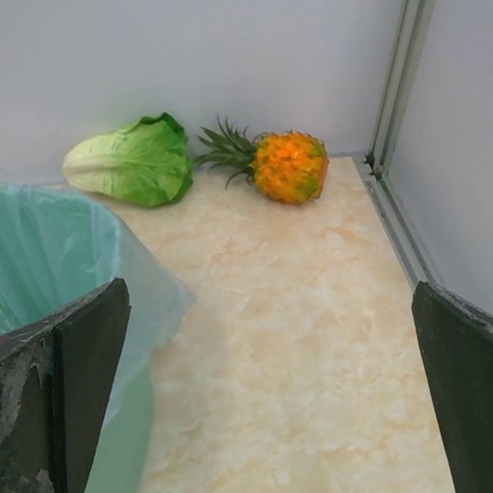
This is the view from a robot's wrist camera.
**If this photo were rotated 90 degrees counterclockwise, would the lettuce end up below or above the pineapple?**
Below.

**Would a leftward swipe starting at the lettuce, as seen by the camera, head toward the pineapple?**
No.

